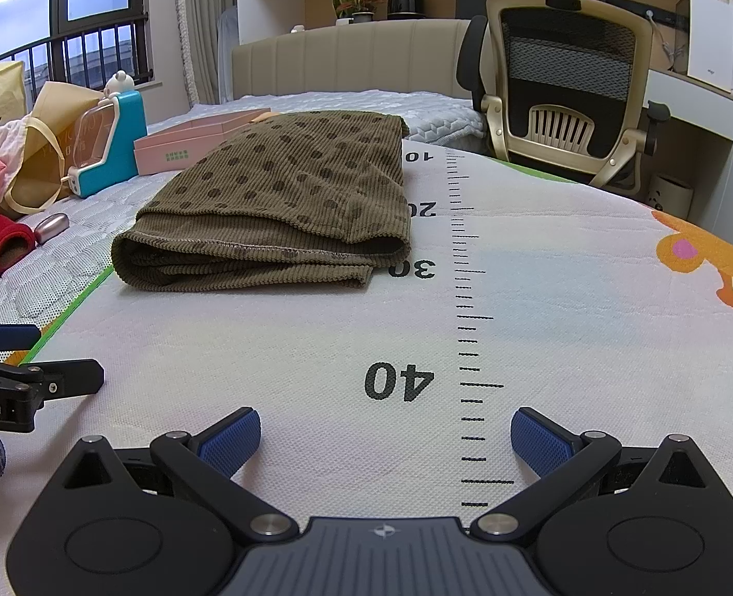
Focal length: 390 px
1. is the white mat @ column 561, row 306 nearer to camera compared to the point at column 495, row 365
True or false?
false
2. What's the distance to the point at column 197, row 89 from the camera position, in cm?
That's 221.7 centimetres.
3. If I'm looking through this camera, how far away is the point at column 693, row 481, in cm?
About 5.4 centimetres.
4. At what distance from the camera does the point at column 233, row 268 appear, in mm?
That's 247 millimetres.
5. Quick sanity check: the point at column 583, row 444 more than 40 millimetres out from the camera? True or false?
true
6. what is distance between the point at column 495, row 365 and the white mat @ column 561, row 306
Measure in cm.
Roughly 6.9 centimetres.
